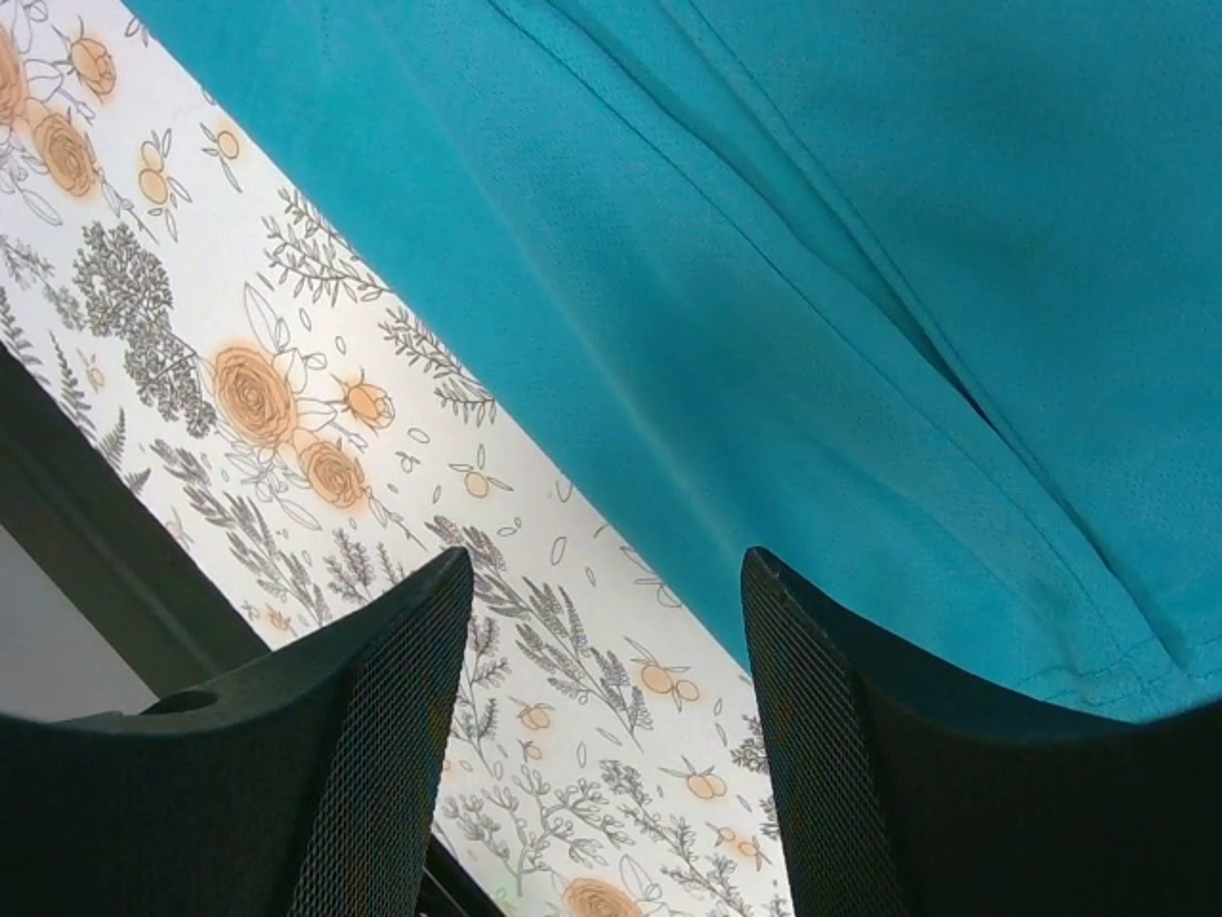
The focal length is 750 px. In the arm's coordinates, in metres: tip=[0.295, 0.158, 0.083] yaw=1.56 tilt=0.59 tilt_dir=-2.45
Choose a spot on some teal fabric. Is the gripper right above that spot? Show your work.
Teal fabric: at (837, 281)
Going straight down, the gripper lands at: (698, 451)
Error right in the image ≈ 0.031 m
Error up in the image ≈ 0.046 m
Image right, in the arm's axes = (cos(yaw), sin(yaw)) = (cos(1.56), sin(1.56)) = (0.011, 1.000)
Image up, in the arm's axes = (-sin(yaw), cos(yaw)) = (-1.000, 0.011)
Move = error right × image right + error up × image up = 0.031 × (0.011, 1.000) + 0.046 × (-1.000, 0.011) = (-0.046, 0.032) m
Goal = tip + move = (0.295, 0.158) + (-0.046, 0.032) = (0.249, 0.190) m
Distance to move = √((-0.046)² + 0.032²) = 0.056 m
Lined up (within 0.02 m)? 0.056 ≥ 0.02, so no
